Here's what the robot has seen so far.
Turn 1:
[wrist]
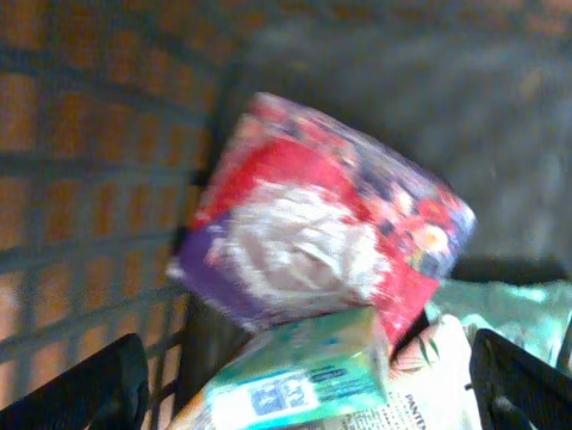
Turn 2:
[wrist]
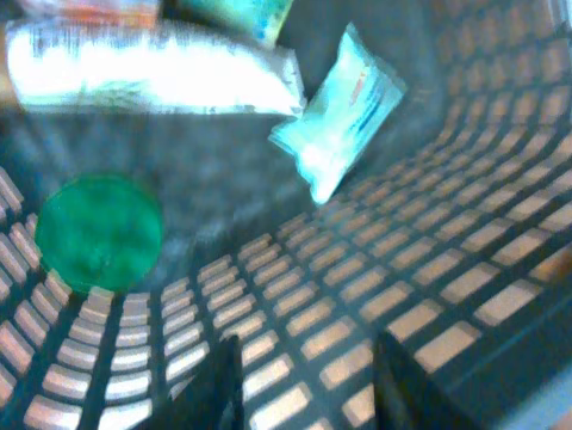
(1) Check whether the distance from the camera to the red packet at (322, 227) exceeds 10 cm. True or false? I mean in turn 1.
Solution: true
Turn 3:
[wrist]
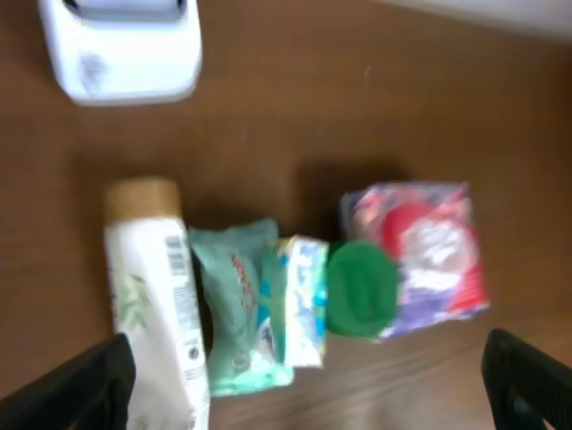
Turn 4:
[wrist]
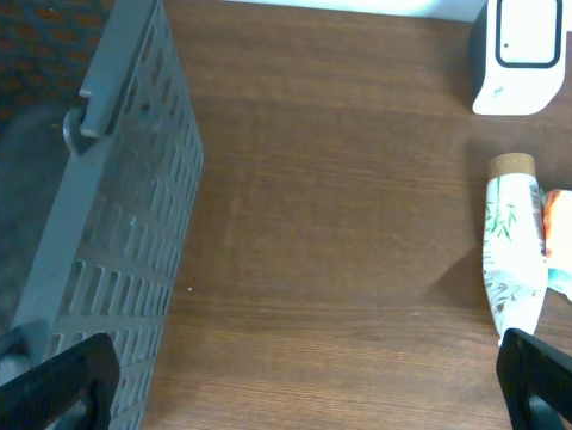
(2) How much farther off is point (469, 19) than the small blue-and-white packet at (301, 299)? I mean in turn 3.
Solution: about 28 cm
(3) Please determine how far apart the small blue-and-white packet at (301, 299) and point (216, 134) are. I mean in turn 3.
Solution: about 17 cm
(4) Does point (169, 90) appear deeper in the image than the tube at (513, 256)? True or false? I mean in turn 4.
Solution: false
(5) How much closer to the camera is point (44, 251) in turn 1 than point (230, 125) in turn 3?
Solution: 17 cm
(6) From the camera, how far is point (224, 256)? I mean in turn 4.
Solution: about 44 cm
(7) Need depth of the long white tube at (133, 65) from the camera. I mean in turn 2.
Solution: about 25 cm
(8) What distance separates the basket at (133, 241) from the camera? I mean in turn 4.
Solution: about 26 cm
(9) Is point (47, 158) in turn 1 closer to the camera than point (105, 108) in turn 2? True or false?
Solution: true
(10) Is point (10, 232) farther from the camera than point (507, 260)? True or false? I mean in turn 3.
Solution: false
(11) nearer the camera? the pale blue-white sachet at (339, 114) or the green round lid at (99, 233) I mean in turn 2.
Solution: the green round lid
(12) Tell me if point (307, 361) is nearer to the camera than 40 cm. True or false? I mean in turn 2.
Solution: true
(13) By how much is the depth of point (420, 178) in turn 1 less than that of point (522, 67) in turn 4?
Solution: 23 cm
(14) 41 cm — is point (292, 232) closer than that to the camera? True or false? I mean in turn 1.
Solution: true
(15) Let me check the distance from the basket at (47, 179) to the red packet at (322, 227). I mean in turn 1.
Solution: about 12 cm
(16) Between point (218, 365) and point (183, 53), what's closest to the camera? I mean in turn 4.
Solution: point (218, 365)
